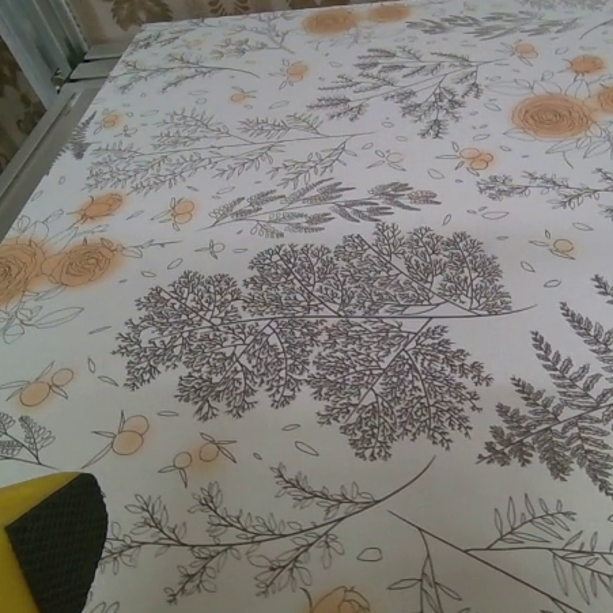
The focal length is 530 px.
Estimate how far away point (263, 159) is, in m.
0.278
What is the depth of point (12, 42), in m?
0.395
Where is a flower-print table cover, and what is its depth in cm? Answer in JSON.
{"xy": [362, 286], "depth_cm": 21.7}
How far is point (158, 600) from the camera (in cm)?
15.2
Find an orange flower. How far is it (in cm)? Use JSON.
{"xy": [552, 116], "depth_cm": 27.4}
